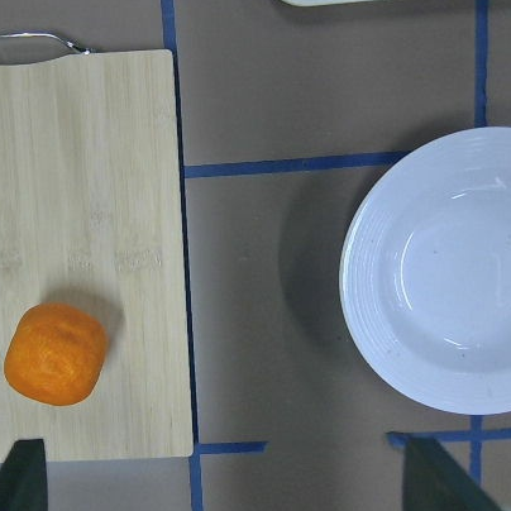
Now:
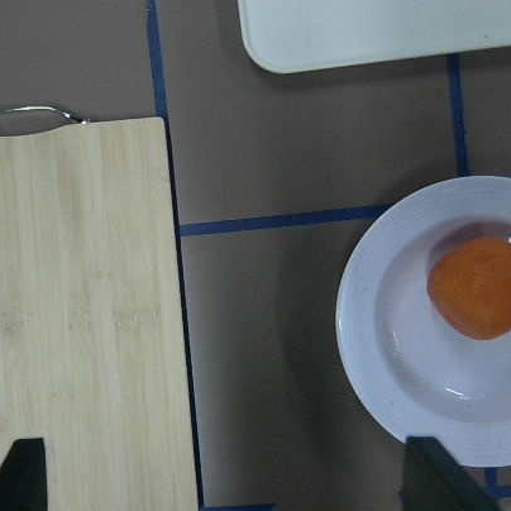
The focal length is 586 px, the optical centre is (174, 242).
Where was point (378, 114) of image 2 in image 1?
[399, 55]
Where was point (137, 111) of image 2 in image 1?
[143, 42]
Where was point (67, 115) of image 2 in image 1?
[69, 44]
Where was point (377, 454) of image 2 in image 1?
[370, 398]
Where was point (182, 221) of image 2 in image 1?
[188, 163]
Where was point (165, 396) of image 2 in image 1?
[164, 338]
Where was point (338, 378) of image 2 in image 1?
[337, 325]
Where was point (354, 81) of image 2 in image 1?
[376, 18]
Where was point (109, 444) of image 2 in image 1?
[108, 383]
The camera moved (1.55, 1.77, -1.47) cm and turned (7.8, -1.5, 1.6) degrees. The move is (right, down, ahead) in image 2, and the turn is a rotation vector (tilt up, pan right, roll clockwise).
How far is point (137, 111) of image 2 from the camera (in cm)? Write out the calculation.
In image 1: (143, 42)
Lens distortion: small
Without the rotation = (143, 42) rotated by (-7.8, 1.5, -1.6) degrees = (155, 128)
Shift in x = 155 − 137 = 18 px
Pixels from centre = 155 − 174 = -19 px
Depth = (focal length × move right − pixels from centre × move ahead) / shift = (586 × 1.55 − (-19) × (-1.47)) / 18 = (908.3 − 27.93) / 18 = 880.37 / 18 = 48.9 cm
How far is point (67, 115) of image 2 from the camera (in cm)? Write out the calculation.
In image 1: (69, 44)
Lens distortion: small
Without the rotation = (69, 44) rotated by (-7.8, 1.5, -1.6) degrees = (84, 133)
Shift in y = 133 − 115 = 18 px
Pixels from centre = 133 − 242 = -109 px
Depth = (focal length × move down − pixels from centre × move ahead) / shift = (586 × 1.77 − (-109) × (-1.47)) / 18 = (1037.22 − 160.23) / 18 = 876.99 / 18 = 48.7 cm
